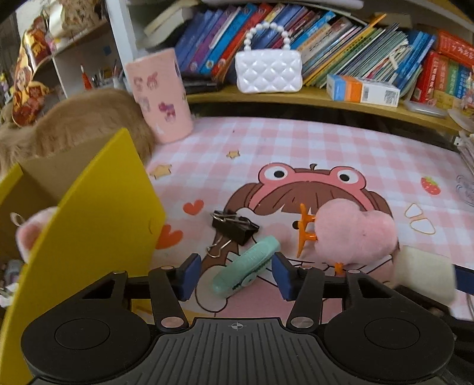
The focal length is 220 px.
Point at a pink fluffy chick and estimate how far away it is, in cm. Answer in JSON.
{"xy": [355, 237], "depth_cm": 15.4}
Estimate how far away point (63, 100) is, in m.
0.30
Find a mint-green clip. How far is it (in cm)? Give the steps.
Location: (246, 271)
Opposite edges: (213, 293), (279, 242)
Apparent size = sqrt((279 - 213)**2 + (293 - 242)**2) = 83 px
Actual size ~ 6.9 cm
Distance = focal length * actual size / apparent size = 220 * 6.9 / 83 = 18.3 cm
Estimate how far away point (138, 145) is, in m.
0.33
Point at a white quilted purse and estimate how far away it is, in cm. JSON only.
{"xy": [268, 71], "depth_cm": 35.1}
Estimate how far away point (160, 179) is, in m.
0.30
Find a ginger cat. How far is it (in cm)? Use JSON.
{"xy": [89, 118], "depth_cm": 30.0}
